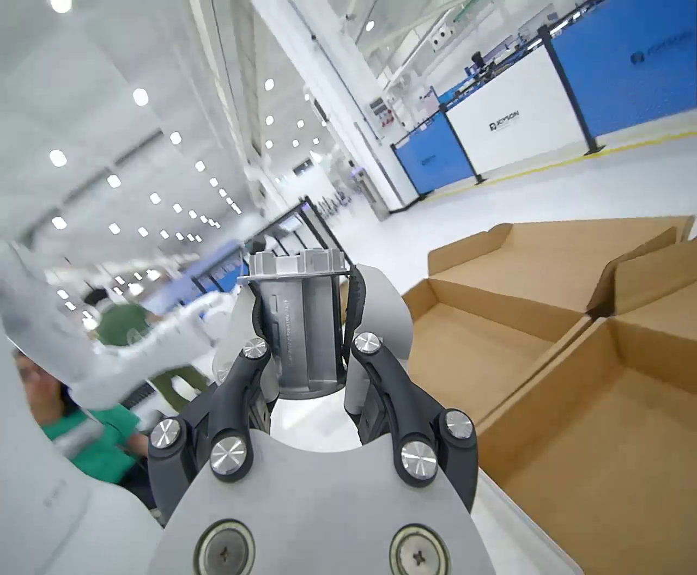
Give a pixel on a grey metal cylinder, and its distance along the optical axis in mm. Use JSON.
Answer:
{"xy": [298, 344], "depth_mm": 114}

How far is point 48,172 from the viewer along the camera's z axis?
8.515ft

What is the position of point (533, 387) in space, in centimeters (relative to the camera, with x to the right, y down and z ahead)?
(18.5, 10.2, 26.6)

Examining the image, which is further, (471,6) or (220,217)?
(220,217)

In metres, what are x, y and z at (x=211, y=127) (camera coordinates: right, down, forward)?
(-2.278, -2.613, 4.015)

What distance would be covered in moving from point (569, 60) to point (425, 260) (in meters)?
2.23

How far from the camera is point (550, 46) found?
2164 millimetres

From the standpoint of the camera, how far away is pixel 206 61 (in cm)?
294.3

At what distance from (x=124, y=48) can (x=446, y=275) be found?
3.69m

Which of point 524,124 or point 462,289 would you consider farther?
point 524,124

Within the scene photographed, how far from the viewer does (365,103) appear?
310.2 cm

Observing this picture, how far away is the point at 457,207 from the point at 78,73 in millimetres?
4258

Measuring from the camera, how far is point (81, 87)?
2152mm

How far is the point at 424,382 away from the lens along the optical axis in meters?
0.44

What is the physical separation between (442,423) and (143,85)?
13.786ft

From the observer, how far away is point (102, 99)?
2410 mm

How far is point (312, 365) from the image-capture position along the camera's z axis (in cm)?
11.5

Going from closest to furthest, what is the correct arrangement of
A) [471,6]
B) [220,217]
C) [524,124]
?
1. [524,124]
2. [471,6]
3. [220,217]
